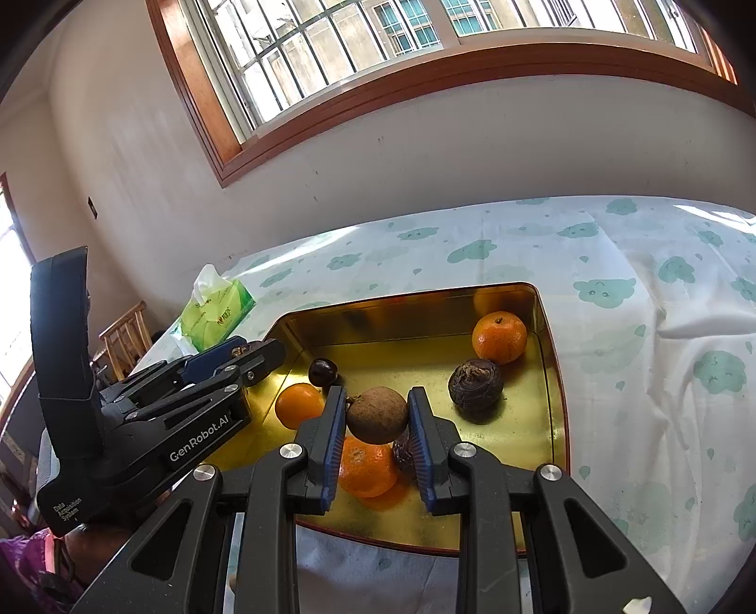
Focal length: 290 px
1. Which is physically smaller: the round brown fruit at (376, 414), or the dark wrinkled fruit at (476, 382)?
round brown fruit
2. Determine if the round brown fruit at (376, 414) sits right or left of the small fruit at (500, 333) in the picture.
left
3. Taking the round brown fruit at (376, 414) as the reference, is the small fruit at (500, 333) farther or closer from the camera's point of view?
farther
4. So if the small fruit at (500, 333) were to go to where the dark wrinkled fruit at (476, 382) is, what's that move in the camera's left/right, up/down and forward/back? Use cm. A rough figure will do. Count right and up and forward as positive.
(-2, -3, -1)
